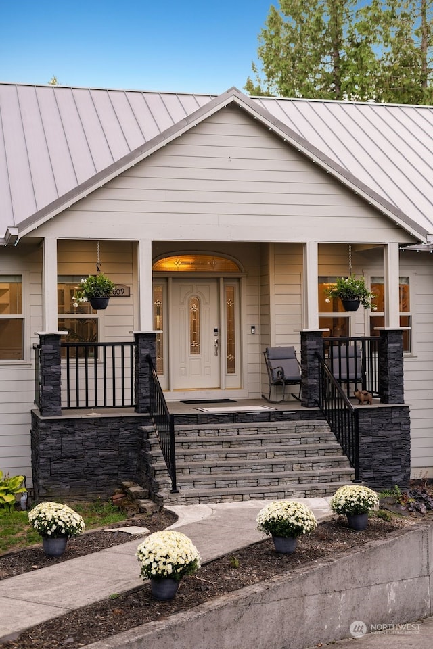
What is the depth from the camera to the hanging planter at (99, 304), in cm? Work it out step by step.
Opposite edges: (89, 303), (108, 303)
Real size across the view ≈ 27.3 cm
Apparent size = 108 - 89 = 19 px
Focal length ≈ 780 px
Depth = focal length · real size / apparent size = 780 · 27.3 / 19 = 1120.7 cm
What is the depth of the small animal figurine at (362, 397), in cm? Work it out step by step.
Opposite edges: (354, 396), (372, 396)
Real size across the view ≈ 27.4 cm
Apparent size = 372 - 354 = 18 px
Depth = focal length · real size / apparent size = 780 · 27.4 / 18 = 1187.3 cm
